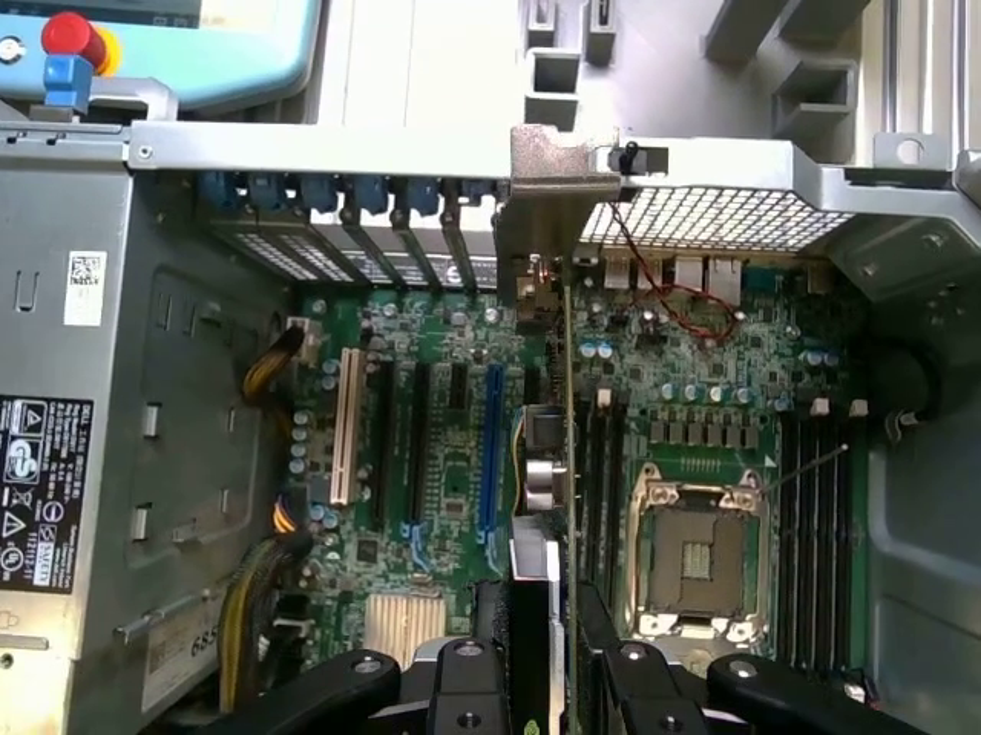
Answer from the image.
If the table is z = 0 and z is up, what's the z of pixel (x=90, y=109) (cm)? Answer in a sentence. Measured up from the table, pixel (x=90, y=109) is at 14.2 centimeters.
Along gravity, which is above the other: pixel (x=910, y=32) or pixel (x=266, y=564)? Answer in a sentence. Of pixel (x=910, y=32) and pixel (x=266, y=564), pixel (x=266, y=564) is higher.
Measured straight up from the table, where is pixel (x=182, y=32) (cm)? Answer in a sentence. Relative to the table, the height of pixel (x=182, y=32) is 3.8 centimeters.
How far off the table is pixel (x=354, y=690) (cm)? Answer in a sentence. Pixel (x=354, y=690) is 25.4 centimeters above the table.
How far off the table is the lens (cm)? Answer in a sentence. The camera is 34.4 centimeters above the table.
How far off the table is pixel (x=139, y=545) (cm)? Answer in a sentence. Measured up from the table, pixel (x=139, y=545) is at 11.8 centimeters.
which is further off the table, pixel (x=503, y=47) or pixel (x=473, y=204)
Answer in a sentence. The one that's higher is pixel (x=473, y=204).
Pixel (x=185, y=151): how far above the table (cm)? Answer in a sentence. Relative to the table, the height of pixel (x=185, y=151) is 16.0 centimeters.
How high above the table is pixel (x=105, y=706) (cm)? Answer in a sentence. Relative to the table, the height of pixel (x=105, y=706) is 12.2 centimeters.
